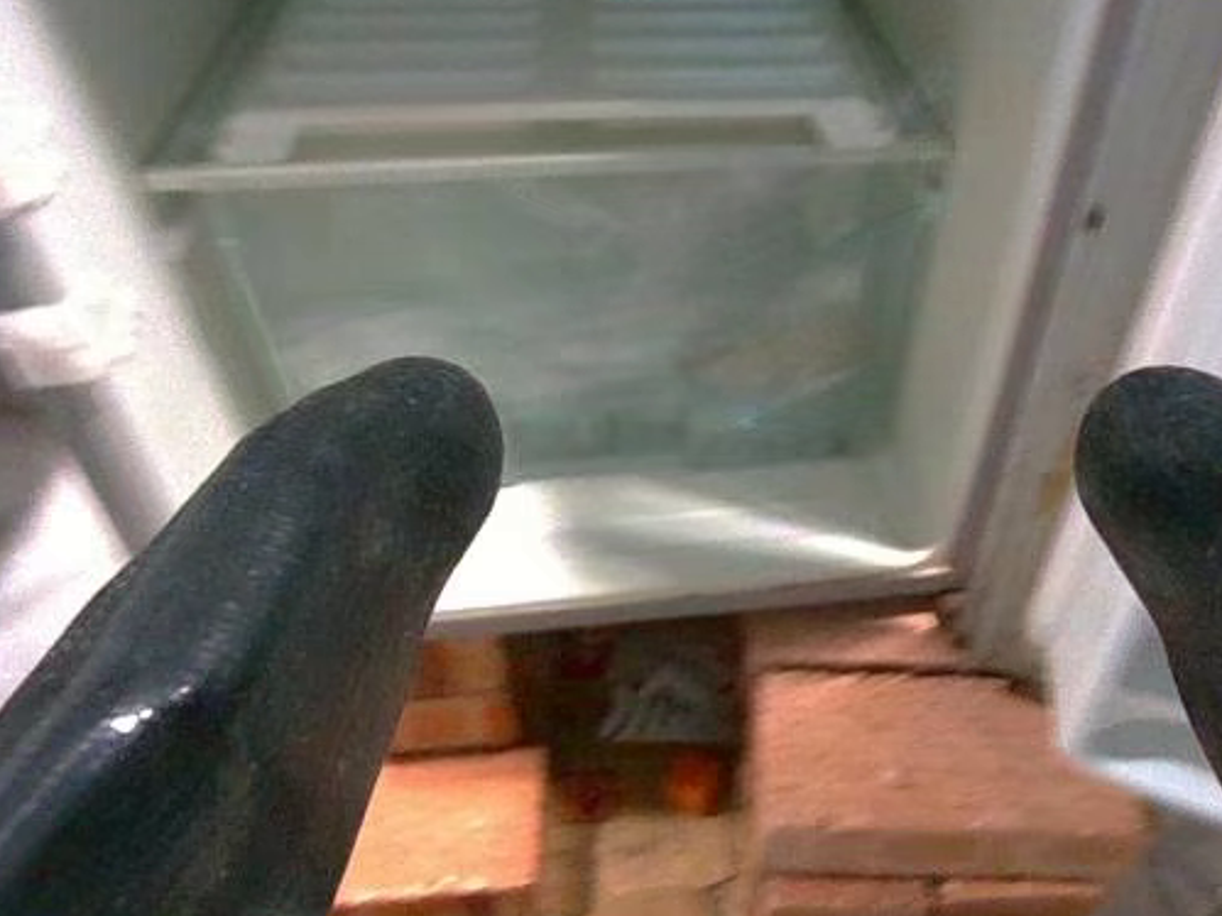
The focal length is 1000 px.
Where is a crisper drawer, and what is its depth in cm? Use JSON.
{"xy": [704, 317], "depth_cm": 56.6}
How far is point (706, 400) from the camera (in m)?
0.61
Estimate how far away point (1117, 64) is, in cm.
35.4
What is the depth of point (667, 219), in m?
0.52
